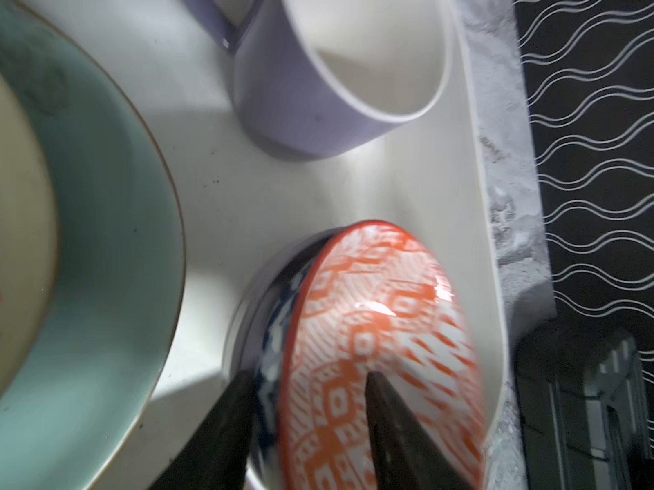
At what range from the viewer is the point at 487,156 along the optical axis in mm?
312

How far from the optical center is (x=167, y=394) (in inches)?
5.65

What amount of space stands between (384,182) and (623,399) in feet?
1.051

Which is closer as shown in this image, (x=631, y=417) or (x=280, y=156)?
(x=280, y=156)

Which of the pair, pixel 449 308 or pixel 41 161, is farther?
pixel 449 308

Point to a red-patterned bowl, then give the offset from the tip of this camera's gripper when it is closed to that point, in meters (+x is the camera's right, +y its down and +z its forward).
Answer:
(383, 305), offset (0.036, -0.017, 0.052)

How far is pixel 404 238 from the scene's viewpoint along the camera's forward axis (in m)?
0.139

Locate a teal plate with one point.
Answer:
(115, 212)

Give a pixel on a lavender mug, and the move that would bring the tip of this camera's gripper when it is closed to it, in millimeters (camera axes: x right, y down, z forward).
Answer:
(307, 106), offset (-2, -100, 15)

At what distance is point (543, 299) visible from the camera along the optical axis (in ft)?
1.218

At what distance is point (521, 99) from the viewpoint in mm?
356

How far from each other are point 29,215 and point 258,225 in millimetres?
102

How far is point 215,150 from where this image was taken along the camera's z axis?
0.154m

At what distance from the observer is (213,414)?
74mm

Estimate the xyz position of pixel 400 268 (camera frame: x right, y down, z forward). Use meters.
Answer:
(0.037, 0.011, 0.146)

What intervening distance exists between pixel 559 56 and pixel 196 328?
0.546 meters

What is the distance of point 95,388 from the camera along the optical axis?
0.105 m

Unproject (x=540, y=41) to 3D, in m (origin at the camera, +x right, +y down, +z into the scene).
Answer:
(0.308, -0.276, 0.403)

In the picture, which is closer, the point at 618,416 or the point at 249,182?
the point at 249,182

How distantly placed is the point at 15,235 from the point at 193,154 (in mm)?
84
